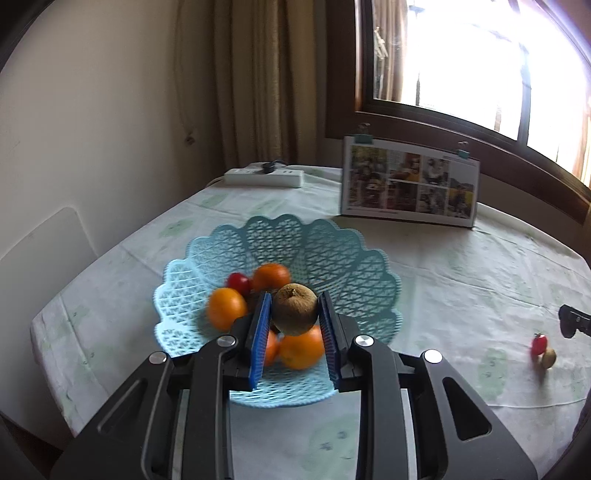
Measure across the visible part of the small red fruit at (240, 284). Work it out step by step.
True size ≈ 2.8 cm
Opposite edges: (228, 277), (251, 290)
Apparent size = √((251 - 228)² + (290 - 277)²) = 26 px
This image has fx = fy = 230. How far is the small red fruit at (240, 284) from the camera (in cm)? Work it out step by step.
Distance = focal length · true size / apparent size = 230 · 2.8 / 26 = 24.8 cm
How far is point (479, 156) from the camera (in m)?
0.552
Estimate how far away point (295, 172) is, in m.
0.507
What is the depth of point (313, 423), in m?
0.133
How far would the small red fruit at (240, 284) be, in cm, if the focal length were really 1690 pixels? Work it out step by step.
Distance = focal length · true size / apparent size = 1690 · 2.8 / 26 = 182.0 cm
